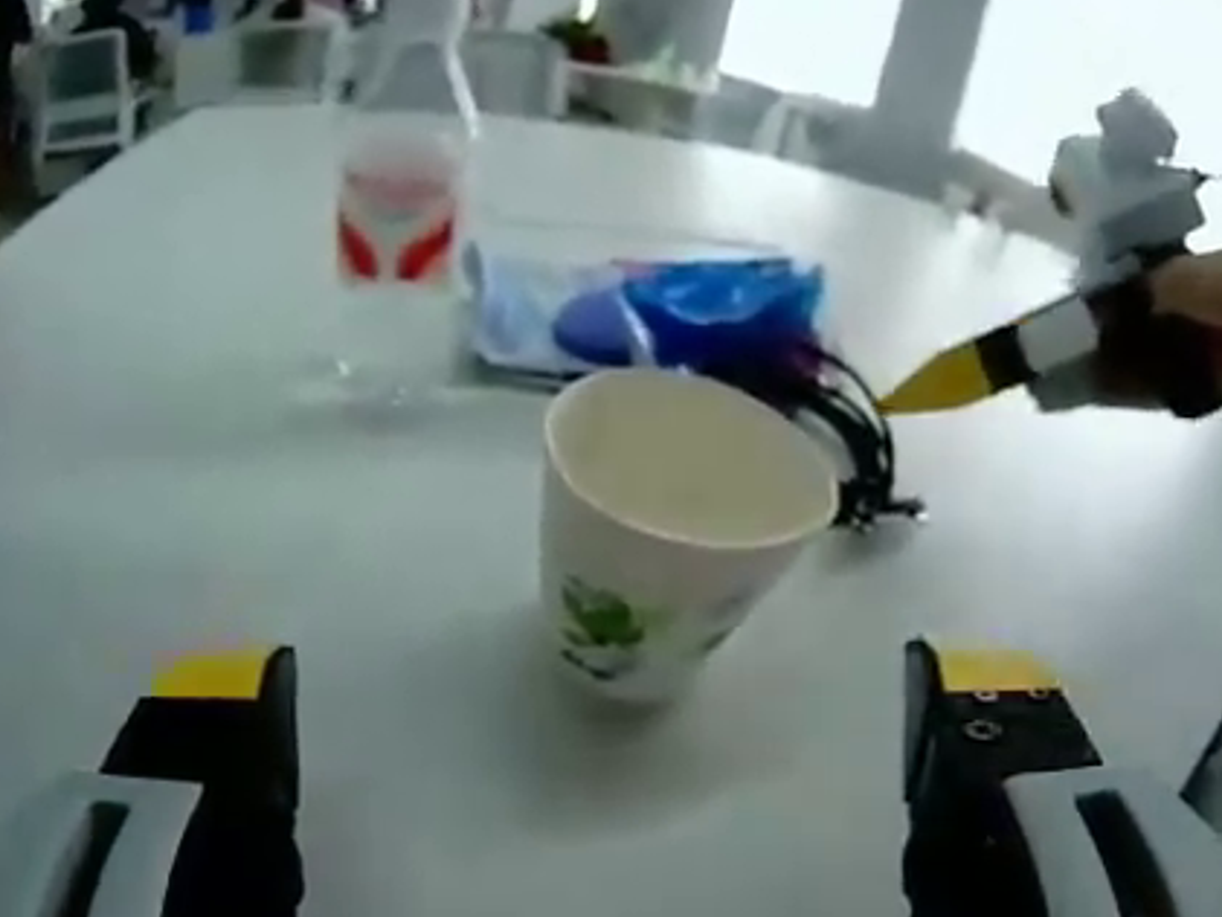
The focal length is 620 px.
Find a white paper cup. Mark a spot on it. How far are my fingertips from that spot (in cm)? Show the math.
Where the fingertips would meet: pixel (570, 627), depth ~ 12.4 cm
White paper cup: pixel (686, 494), depth ~ 18.5 cm
Forward = object depth - fingertip depth = 18.5 - 12.4 = 6.1 cm
Right of the fingertips ~ 3.4 cm
Down from the fingertips ~ -1.8 cm
Total distance = sqrt(forward**2 + right**2 + down**2) = sqrt(6.1**2 + 3.4**2 + (-1.8)**2) = 7.2 cm
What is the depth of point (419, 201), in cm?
21.7
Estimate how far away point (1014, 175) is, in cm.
211.1
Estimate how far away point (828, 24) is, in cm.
304.3
